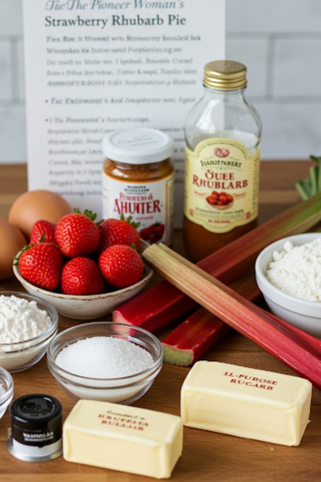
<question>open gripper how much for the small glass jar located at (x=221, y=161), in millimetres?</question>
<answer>around 67 mm</answer>
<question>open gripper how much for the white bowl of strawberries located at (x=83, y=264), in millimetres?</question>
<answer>around 119 mm</answer>
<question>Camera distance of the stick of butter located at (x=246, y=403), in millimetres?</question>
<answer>around 821 mm</answer>
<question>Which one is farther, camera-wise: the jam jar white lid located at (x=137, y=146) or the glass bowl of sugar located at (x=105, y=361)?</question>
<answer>the jam jar white lid</answer>
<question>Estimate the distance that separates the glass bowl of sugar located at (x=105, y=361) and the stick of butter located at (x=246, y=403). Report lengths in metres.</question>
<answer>around 0.117 m</answer>
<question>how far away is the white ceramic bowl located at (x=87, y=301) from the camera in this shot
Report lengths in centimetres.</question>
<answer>around 94.0 cm</answer>
